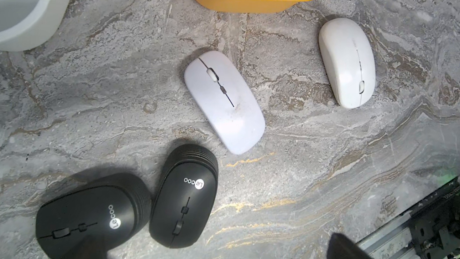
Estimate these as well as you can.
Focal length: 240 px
Could you tell me how long the white mouse @ (217, 86) is in the real world? Approx. 107 millimetres
The black mouse @ (186, 194) — how wide is it in reality? Approx. 55 millimetres
What's the minimum gripper opening that fits around the white mouse @ (217, 86)? Approx. 55 millimetres
